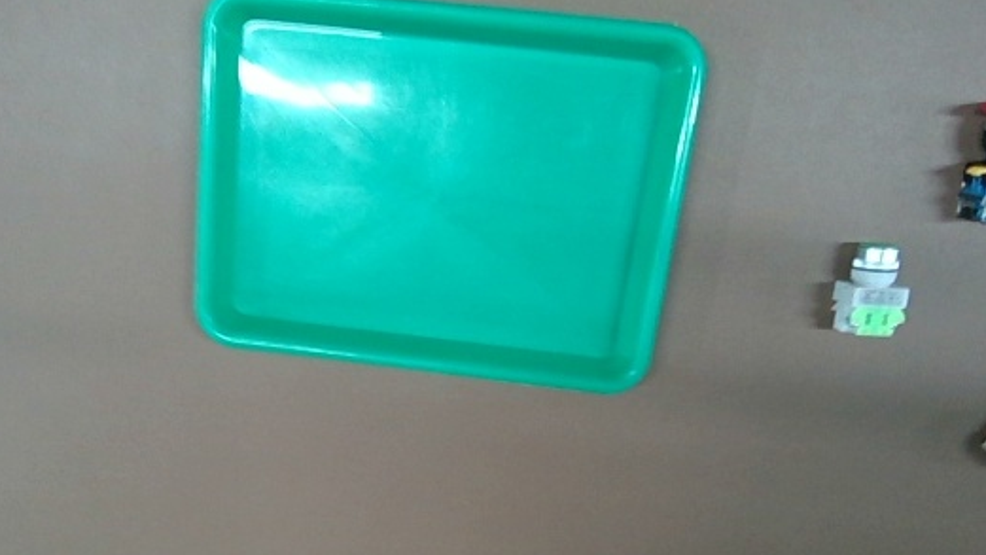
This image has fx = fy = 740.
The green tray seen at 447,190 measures 340 mm across.
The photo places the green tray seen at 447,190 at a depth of 533 mm.
